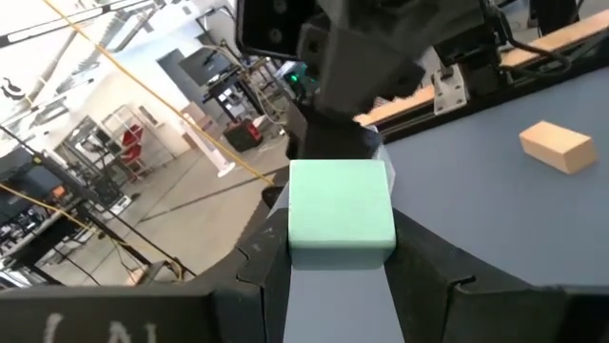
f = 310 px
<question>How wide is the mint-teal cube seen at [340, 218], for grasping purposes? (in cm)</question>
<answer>Probably around 3.0 cm.</answer>
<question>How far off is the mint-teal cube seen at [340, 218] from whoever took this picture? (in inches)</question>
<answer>The camera is 3.5 in from the mint-teal cube seen at [340, 218].</answer>
